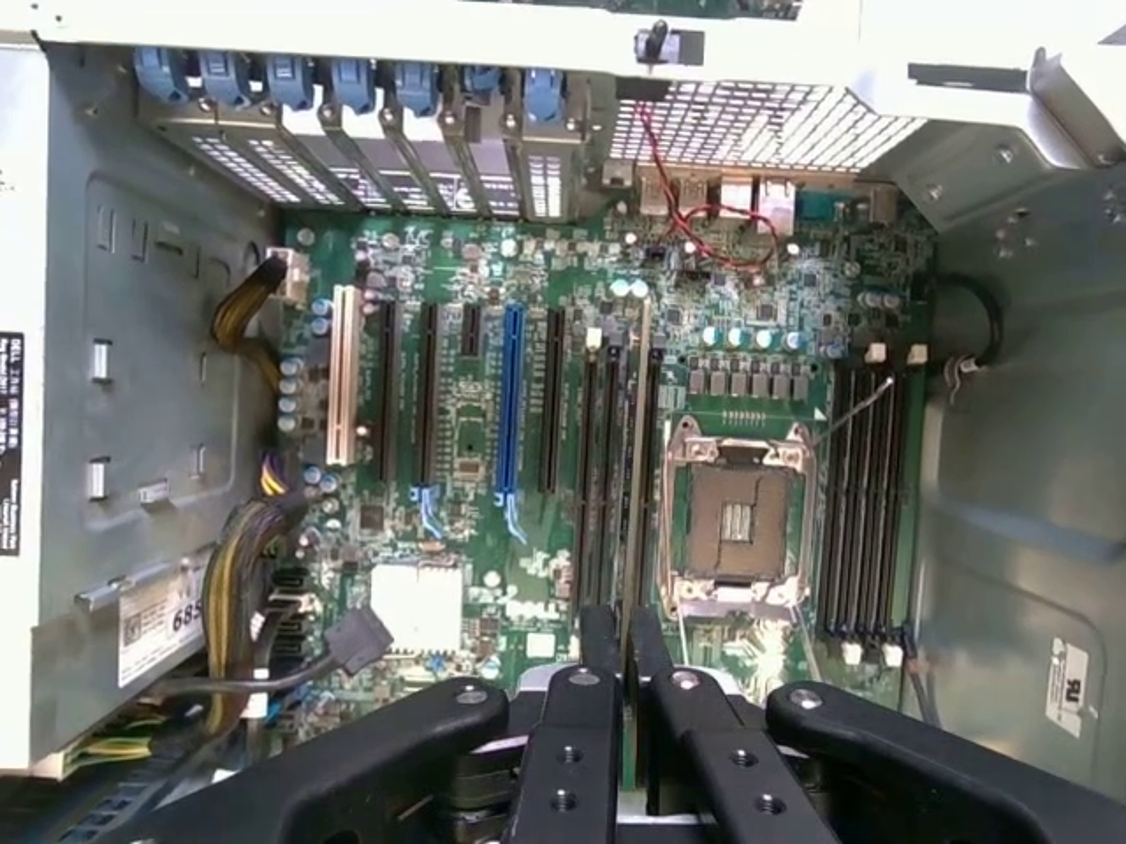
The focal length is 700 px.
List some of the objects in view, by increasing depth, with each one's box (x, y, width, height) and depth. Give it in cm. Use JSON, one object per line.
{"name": "metal computer case", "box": [25, 0, 1101, 797], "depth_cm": 22.5}
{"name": "black yellow cable bundle", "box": [202, 494, 102, 243], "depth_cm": 26.0}
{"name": "black yellow cable bundle", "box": [211, 257, 78, 135], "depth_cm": 27.0}
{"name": "black yellow cable bundle", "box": [67, 714, 100, 56], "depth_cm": 27.7}
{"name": "black yellow cable bundle", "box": [259, 452, 30, 46], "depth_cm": 30.6}
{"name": "red wire", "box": [637, 104, 142, 169], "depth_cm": 32.5}
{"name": "green motherboard", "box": [278, 192, 654, 546], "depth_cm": 34.2}

